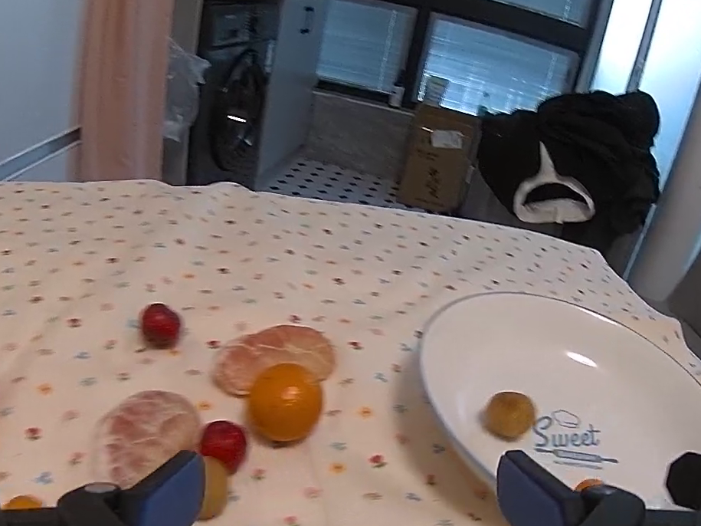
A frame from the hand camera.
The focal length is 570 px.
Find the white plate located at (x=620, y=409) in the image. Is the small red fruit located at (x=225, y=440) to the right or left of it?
left
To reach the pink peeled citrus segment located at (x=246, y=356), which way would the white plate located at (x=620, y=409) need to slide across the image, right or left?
left
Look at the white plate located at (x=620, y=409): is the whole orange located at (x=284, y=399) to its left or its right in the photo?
left
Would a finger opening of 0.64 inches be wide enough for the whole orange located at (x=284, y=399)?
no
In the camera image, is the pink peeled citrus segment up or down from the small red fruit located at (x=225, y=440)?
up
